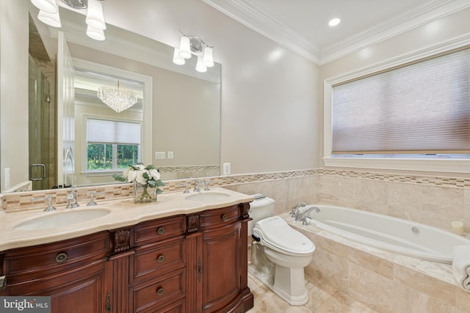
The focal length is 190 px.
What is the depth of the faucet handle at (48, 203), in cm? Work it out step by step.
Edge pixels: (30, 200), (52, 200)
True span ≈ 12.7 cm
Apparent span = 52 - 30 = 22 px
Depth = focal length * true span / apparent span = 190 * 12.7 / 22 = 109.7 cm
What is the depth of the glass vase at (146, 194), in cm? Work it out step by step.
Edge pixels: (134, 193), (157, 193)
True span ≈ 15.9 cm
Apparent span = 157 - 134 = 23 px
Depth = focal length * true span / apparent span = 190 * 15.9 / 23 = 131.3 cm
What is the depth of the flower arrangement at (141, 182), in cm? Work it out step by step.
Edge pixels: (127, 166), (157, 199)
True span ≈ 29.6 cm
Apparent span = sqrt((157 - 127)^2 + (199 - 166)^2) = 45 px
Depth = focal length * true span / apparent span = 190 * 29.6 / 45 = 125.0 cm
